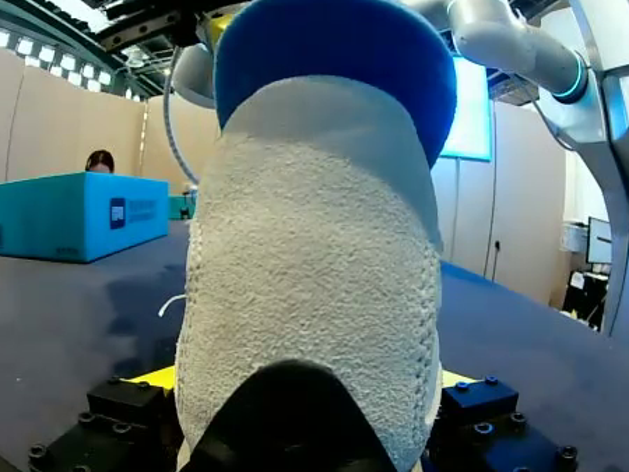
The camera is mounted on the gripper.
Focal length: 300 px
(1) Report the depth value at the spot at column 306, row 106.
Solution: about 7.8 centimeters
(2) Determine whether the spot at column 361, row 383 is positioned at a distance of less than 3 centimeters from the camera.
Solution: no
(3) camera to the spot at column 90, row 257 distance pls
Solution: about 35.9 centimeters
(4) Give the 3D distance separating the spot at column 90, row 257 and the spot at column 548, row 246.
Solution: about 305.1 centimeters
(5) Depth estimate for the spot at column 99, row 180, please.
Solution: about 37.8 centimeters
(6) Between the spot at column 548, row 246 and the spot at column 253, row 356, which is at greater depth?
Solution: the spot at column 548, row 246
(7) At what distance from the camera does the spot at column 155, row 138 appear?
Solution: about 246.2 centimeters
